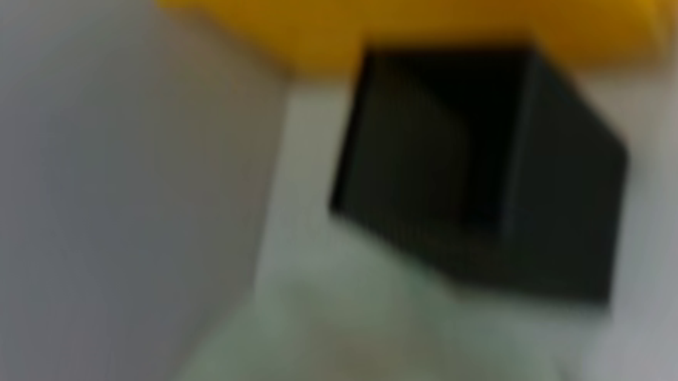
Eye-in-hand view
How far apart, point to point, are the pen holder @ (479, 167) and the trash can @ (392, 5) (meters)? A rough figure will do. Digits only. 0.09
What's the z-distance of the trash can @ (392, 5) from the camera (meters)? A rough figure will do. Digits only. 0.41
What's the grasp width for the pen holder @ (479, 167) (meters)? A rough figure will do. Digits only. 0.12
please estimate depth for the pen holder @ (479, 167)
(in meters) A rough figure will do. Digits only. 0.45
